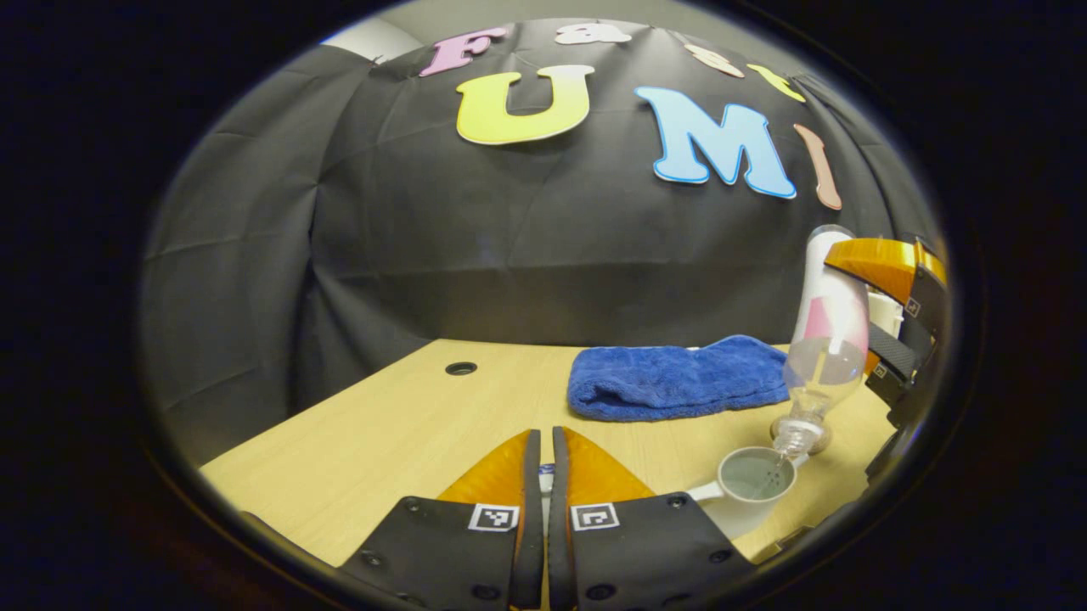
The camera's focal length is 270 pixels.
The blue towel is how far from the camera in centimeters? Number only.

32.7

